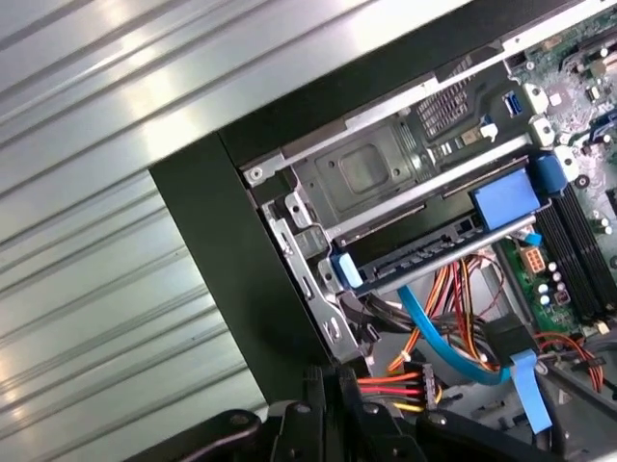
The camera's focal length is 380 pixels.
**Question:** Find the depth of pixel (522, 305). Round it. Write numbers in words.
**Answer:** Thirty-three centimetres

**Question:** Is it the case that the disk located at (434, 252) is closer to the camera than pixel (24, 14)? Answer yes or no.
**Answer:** Yes

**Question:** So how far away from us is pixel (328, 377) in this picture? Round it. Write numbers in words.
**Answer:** Fourteen centimetres

